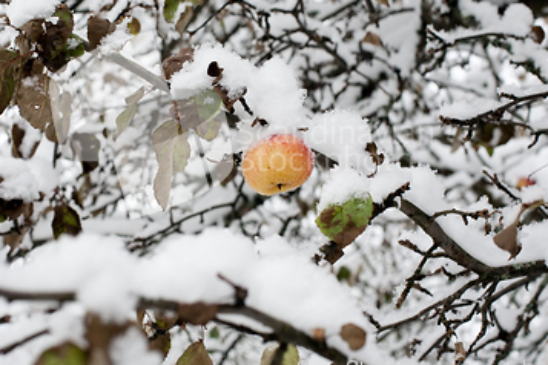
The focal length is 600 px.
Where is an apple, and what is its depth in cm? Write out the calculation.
Location: (277, 164)
Edges: (244, 175), (312, 154)
Size in the image = √((312 − 244)² + (175 − 154)²) = 71 px
Real size ≈ 5.8 cm
Distance = focal length × real size ÷ size in the image = 600 × 5.8 ÷ 71 = 49.0 cm
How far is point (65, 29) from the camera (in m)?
0.485
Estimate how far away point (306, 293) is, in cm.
33.6
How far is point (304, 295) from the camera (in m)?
0.334
